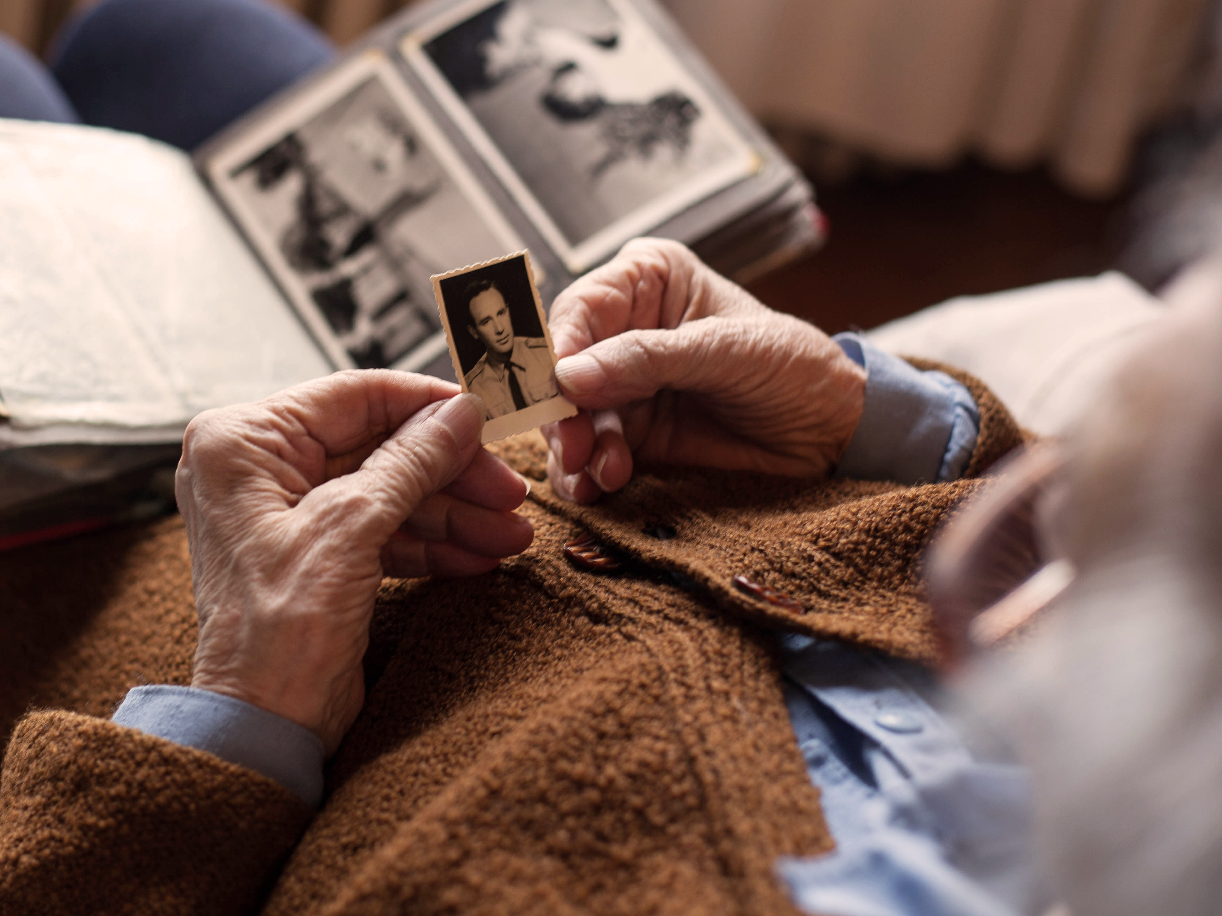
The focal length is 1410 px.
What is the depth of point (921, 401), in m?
0.602
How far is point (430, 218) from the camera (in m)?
0.730
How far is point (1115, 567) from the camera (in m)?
0.378
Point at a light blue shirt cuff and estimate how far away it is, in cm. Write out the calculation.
Location: (229, 734)
Endpoints: (127, 695), (321, 768)
Apparent span = sqrt((321 - 127)^2 + (768 - 695)^2) = 207 px
Real span: about 7.2 cm
Depth = focal length * real span / apparent span = 1410 * 7.2 / 207 = 49.0 cm
